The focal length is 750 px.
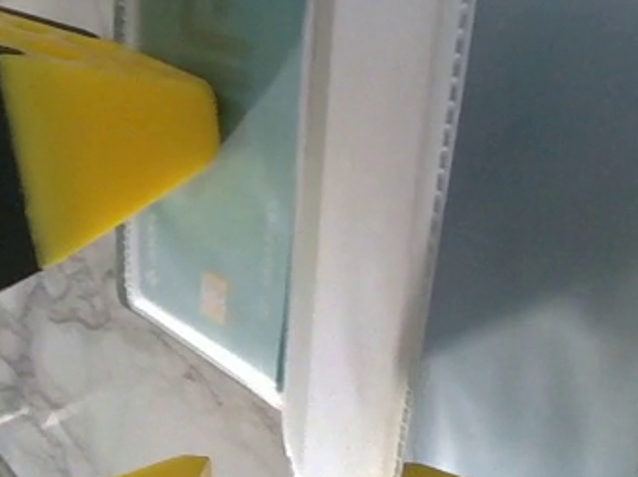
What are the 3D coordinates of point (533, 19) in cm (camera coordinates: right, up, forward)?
(3.1, 3.2, 10.7)

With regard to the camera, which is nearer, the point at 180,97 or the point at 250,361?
the point at 180,97

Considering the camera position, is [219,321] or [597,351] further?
[219,321]

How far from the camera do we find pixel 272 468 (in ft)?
0.561

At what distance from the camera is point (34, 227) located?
117 mm

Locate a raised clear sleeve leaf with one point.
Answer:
(369, 223)

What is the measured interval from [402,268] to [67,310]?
0.533 ft

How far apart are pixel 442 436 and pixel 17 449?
206 mm

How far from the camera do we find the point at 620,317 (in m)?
0.107

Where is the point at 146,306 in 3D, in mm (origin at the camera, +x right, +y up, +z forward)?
(-42, -17, 181)

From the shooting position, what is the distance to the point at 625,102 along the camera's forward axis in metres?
0.101

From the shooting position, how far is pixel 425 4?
0.294 feet

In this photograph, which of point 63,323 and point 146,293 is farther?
point 63,323

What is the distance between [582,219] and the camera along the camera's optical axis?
108mm

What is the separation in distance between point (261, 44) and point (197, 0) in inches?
0.76

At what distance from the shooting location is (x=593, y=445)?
0.114 meters

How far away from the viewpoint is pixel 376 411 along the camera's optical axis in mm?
99
